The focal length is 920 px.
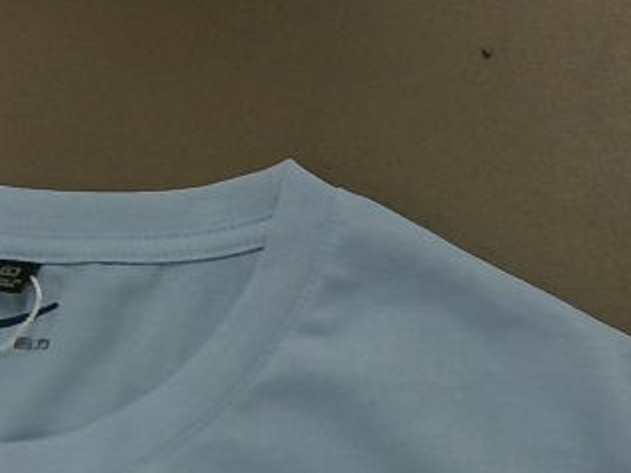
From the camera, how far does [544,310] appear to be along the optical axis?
268 mm

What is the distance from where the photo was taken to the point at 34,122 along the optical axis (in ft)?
1.01

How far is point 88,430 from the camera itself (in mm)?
272

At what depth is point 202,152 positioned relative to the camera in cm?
29.8

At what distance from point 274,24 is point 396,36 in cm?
4.0

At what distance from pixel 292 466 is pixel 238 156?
0.325 ft

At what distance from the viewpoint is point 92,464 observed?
0.27m

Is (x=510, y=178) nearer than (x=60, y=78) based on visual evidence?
Yes

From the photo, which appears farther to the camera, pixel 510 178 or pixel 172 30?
pixel 172 30

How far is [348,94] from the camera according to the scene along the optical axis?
0.30 meters

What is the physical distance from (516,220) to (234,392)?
9.9cm

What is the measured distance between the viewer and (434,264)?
276mm

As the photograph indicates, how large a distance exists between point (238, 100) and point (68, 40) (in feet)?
0.21

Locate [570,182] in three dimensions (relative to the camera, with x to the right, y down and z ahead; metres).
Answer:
(0.076, -0.016, 0.281)

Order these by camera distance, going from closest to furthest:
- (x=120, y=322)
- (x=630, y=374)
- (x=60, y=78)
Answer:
1. (x=630, y=374)
2. (x=120, y=322)
3. (x=60, y=78)

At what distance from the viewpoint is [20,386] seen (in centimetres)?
27.9

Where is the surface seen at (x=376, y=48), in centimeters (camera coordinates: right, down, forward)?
(2.0, -6.0, 30.2)

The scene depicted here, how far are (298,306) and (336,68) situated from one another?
0.261 feet

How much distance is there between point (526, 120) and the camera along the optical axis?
0.29 m

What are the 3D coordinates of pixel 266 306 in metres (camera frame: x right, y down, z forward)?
(-0.015, 0.021, 0.278)

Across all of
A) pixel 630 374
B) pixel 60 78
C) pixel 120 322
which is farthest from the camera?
pixel 60 78

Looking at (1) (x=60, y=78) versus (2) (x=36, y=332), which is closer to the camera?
(2) (x=36, y=332)

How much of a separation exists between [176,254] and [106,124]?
5.2cm
